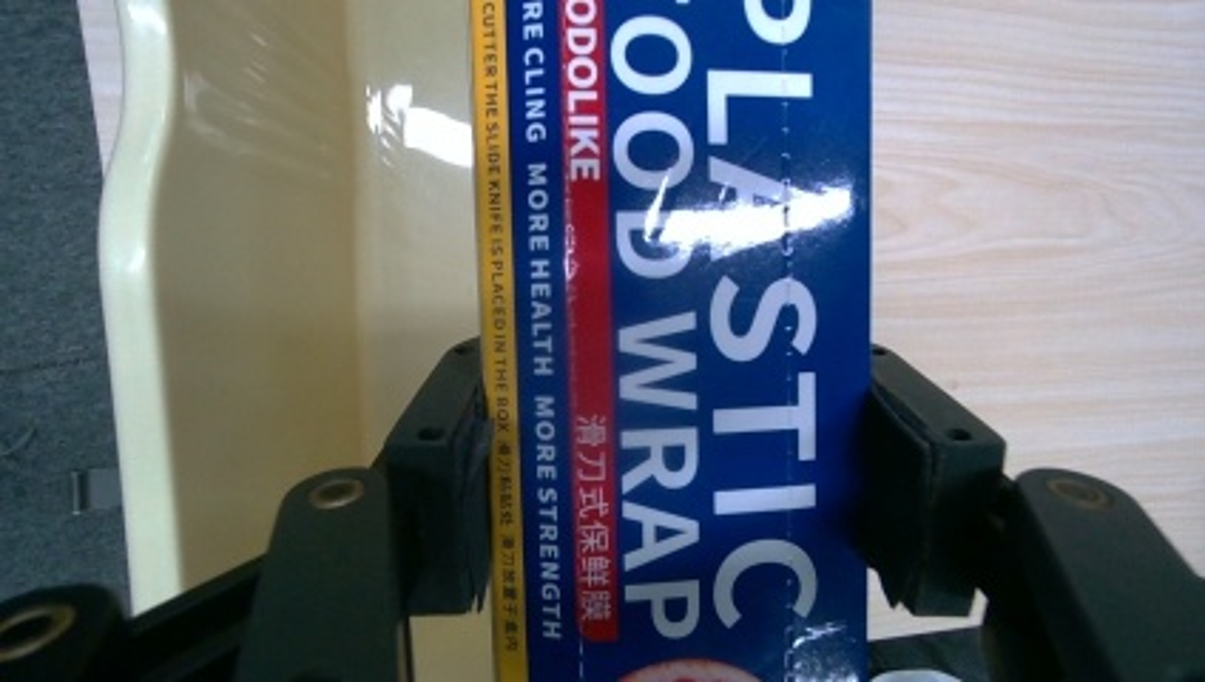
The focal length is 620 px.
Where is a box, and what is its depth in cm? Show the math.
Position in the image: (672, 115)
Opposite edges: (484, 341), (868, 341)
Apparent span = 868 - 484 = 384 px
True span: about 5.2 cm
Distance = focal length * true span / apparent span = 620 * 5.2 / 384 = 8.4 cm
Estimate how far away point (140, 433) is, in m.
0.13
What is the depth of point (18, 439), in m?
0.88
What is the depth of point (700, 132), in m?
0.08
